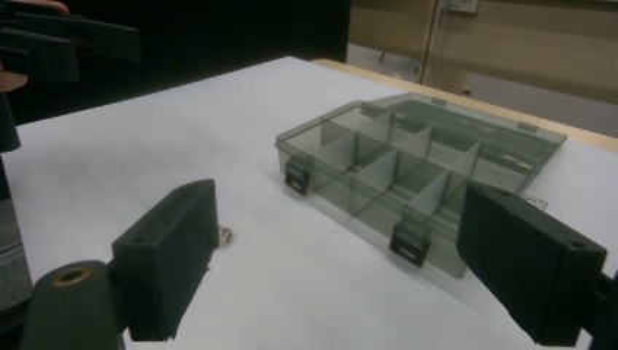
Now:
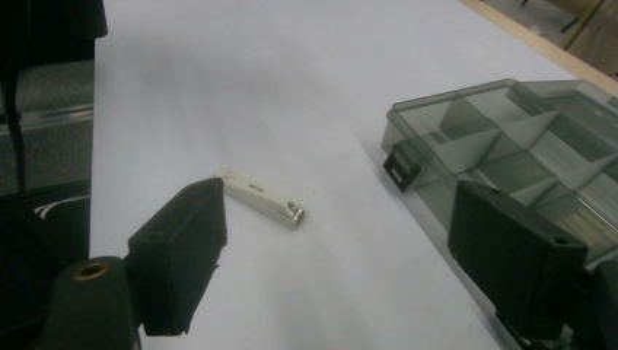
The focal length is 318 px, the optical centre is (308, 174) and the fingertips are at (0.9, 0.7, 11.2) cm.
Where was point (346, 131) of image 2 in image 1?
[250, 170]
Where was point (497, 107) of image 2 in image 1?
[359, 122]
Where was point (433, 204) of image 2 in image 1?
[332, 198]
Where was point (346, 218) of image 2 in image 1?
[266, 226]
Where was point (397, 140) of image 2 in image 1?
[286, 159]
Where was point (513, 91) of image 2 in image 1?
[364, 108]
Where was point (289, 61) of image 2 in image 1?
[191, 136]
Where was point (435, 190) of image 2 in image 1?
[331, 188]
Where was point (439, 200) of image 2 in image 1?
[336, 194]
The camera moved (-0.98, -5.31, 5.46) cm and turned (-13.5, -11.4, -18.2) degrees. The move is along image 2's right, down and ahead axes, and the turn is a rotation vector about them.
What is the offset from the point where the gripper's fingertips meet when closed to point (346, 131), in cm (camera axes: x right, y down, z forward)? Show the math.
Match in image 1: (250, 170)
Lens distortion: small
With the camera's turn undone = (250, 170) rotated by (13.5, 11.4, 18.2) degrees = (329, 87)
Parallax in y = 87 - 131 = -44 px
Pixels from centre = 87 - 174 = -87 px
Depth = (focal length * move down - pixels from centre * move ahead) / parallax = (318 * (-5.31) - (-87) * 5.46) / (-44) = (-1688.58 - (-475.02)) / (-44) = -1213.56 / (-44) = 27.6 cm
Right of the camera = (x - centre x) * depth / focal length = (346 - 308) * 27.6 / 318 = 3.3 cm
Down from the camera = (y - centre y) * depth / focal length = (131 - 174) * 27.6 / 318 = -3.7 cm
Offset = (right, down, depth) - fingertips = (3.3, -3.7, 27.6) - (0.9, 0.7, 11.2) = (2.4, -4.4, 16.4) cm
Is that point where the fingertips would close? no
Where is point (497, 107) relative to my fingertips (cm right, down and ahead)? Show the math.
Match in image 1: (359, 122)
Lens distortion: small
With the camera's turn undone = (359, 122) rotated by (13.5, 11.4, 18.2) degrees = (461, 68)
Parallax in y = 68 - 107 = -39 px
Pixels from centre = 68 - 174 = -106 px
Depth = (focal length * move down - pixels from centre * move ahead) / parallax = (318 * (-5.31) - (-106) * 5.46) / (-39) = (-1688.58 - (-578.76)) / (-39) = -1109.82 / (-39) = 28.5 cm
Right of the camera ~ 17.1 cm
Down from the camera ~ -6.1 cm
Offset = (right, down, depth) - fingertips = (17.1, -6.1, 28.5) - (0.9, 0.7, 11.2) = (16.2, -6.8, 17.3) cm
Is that point where the fingertips would close? no
